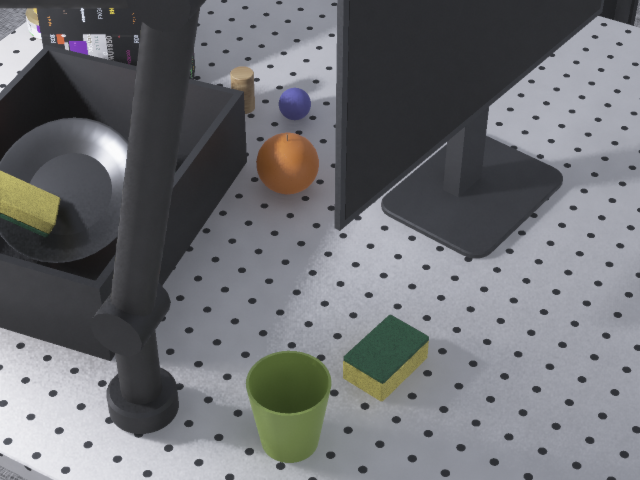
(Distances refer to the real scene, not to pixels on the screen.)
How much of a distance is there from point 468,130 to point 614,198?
0.778 feet

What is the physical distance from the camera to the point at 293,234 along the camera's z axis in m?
1.687

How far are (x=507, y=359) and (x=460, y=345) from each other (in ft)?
0.191

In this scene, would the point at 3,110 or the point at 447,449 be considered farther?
the point at 3,110

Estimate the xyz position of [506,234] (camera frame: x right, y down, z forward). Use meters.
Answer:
(0.242, -0.007, 1.675)

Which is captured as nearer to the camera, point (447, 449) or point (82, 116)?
point (447, 449)

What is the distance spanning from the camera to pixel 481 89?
161.3 centimetres

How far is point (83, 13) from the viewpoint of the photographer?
1.832 meters

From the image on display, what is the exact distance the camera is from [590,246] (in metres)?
1.671

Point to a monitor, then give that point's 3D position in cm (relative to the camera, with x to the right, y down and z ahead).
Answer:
[436,98], at (13.7, -16.7, 152.5)

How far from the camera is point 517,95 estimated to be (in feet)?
6.278

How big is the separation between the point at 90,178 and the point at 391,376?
0.477 m

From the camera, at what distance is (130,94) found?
1784mm

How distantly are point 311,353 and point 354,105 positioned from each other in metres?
0.321

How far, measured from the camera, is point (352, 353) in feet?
4.863

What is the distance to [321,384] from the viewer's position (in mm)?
1400

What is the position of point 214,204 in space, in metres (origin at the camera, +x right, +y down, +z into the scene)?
(-0.140, -0.047, 1.719)

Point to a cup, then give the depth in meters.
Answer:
[289,393], 1.436 meters

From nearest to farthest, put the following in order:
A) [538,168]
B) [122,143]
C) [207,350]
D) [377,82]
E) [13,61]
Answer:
[377,82]
[207,350]
[122,143]
[538,168]
[13,61]
